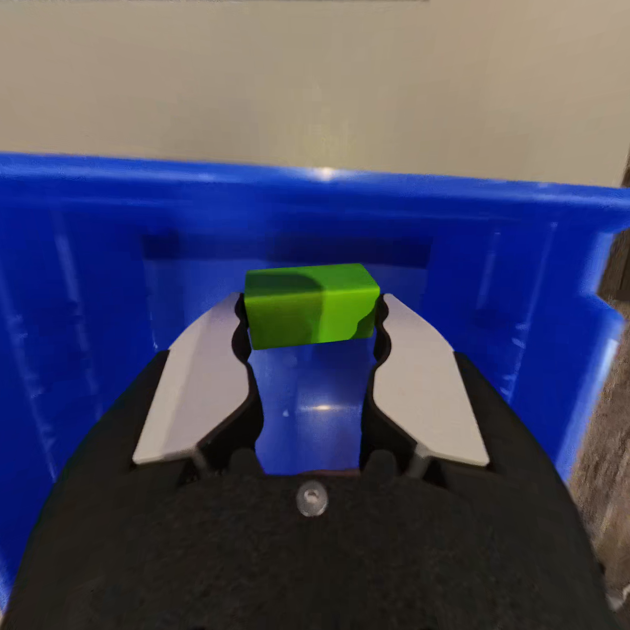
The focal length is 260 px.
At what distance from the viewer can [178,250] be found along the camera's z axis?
16.4cm

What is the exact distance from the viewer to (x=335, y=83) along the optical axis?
0.484 feet

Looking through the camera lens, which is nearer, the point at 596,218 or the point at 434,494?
the point at 434,494

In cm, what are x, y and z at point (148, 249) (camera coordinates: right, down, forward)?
(-10.2, -4.0, 16.3)

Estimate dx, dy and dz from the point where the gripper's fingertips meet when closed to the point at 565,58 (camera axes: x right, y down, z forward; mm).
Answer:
(142, -136, 6)

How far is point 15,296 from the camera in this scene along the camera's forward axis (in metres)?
0.096

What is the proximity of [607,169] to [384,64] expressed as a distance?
6.10 inches

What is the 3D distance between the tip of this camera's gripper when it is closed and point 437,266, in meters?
0.083

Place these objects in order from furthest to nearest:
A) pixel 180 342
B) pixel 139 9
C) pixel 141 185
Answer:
pixel 139 9 > pixel 180 342 > pixel 141 185

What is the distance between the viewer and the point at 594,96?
0.510 feet

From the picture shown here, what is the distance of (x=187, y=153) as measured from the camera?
15.3cm

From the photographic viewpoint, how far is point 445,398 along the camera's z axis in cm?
7.3

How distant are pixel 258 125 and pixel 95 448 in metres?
0.167

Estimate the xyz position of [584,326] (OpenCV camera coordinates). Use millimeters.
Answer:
(91, 4, 90)

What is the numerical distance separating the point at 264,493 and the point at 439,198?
8.4 cm

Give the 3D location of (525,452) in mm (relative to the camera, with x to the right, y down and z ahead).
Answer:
(48, 32, 61)

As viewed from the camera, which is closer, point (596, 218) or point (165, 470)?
point (165, 470)

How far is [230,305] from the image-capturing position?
0.370ft

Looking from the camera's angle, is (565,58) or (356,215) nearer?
(356,215)

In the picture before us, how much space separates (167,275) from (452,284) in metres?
0.173

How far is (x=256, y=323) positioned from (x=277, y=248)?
2.64 inches

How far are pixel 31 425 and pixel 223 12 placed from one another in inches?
8.36

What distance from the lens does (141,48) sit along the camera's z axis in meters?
0.138

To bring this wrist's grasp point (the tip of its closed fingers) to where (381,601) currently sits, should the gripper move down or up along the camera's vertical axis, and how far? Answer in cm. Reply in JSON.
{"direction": "down", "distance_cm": 5.1}

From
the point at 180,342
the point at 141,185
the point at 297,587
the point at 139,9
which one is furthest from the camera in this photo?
the point at 139,9

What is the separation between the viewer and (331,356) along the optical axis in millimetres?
191

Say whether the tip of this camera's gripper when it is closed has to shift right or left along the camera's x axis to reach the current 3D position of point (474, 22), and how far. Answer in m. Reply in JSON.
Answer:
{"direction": "right", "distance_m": 0.087}
